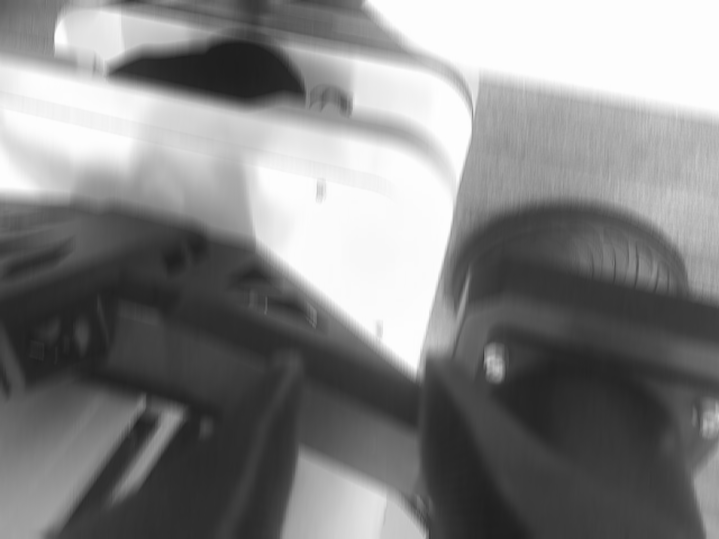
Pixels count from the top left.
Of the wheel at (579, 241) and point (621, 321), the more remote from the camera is the wheel at (579, 241).
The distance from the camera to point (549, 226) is 1105 mm.
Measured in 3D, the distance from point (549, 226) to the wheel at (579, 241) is 54 mm.
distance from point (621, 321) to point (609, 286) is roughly 14 mm
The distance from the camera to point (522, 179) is 1108 mm.
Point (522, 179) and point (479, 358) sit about 951 mm from each other.
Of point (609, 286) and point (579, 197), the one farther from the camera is point (579, 197).
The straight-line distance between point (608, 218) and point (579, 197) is 56 mm.
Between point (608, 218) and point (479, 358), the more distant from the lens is point (608, 218).
